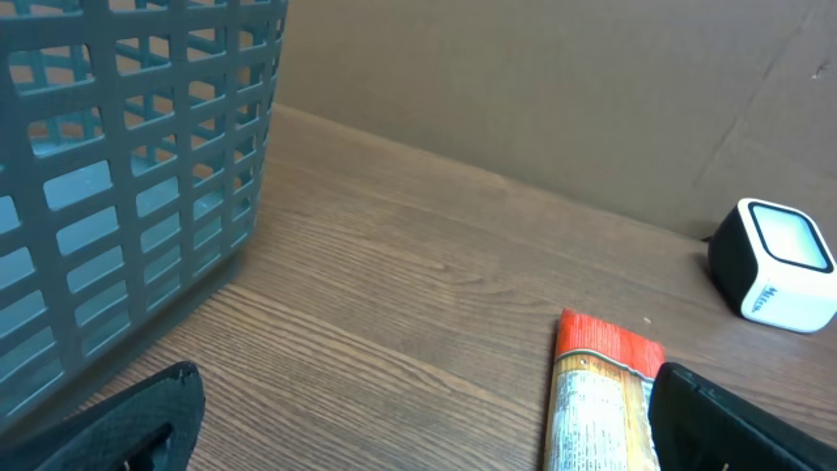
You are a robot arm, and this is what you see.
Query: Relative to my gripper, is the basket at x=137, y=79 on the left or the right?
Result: left
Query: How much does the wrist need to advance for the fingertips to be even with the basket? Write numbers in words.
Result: four inches
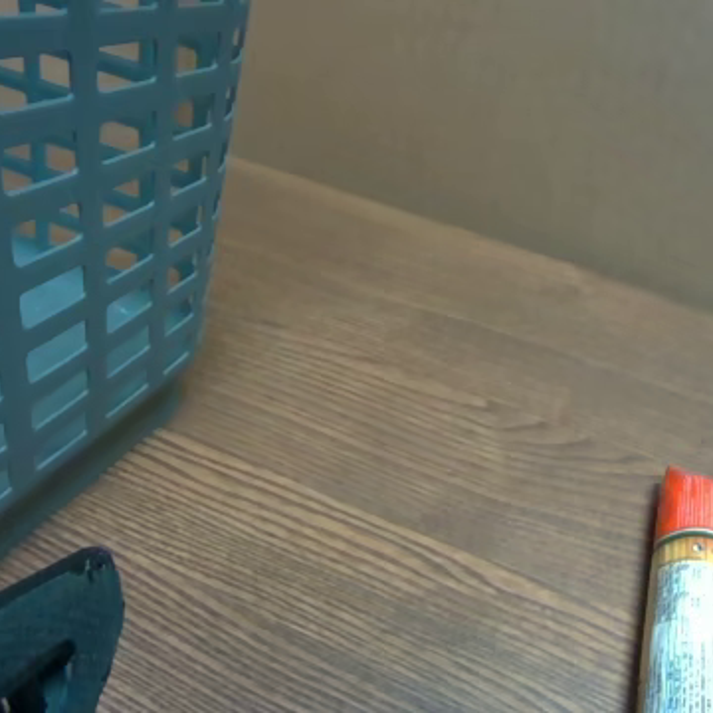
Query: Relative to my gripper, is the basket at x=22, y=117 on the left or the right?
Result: left
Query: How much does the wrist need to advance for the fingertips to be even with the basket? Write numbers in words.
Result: four inches
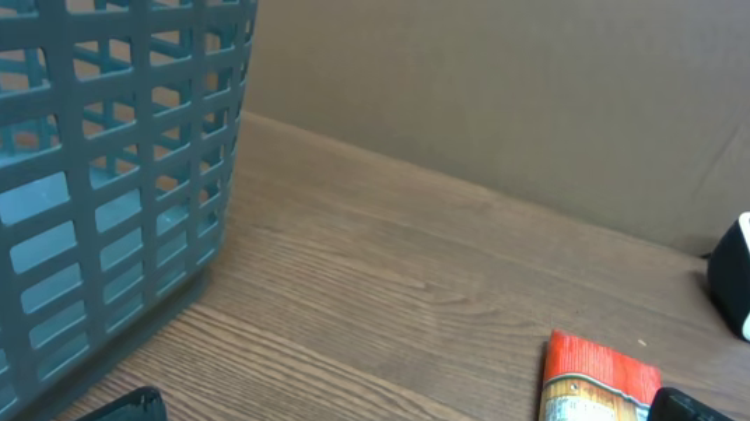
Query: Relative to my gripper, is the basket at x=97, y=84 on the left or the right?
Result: left
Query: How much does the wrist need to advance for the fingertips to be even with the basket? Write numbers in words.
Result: four inches
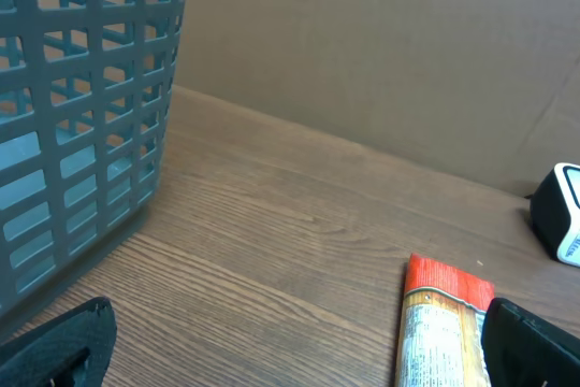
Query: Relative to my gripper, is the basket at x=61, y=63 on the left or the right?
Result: left
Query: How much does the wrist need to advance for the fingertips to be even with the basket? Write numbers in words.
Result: four inches
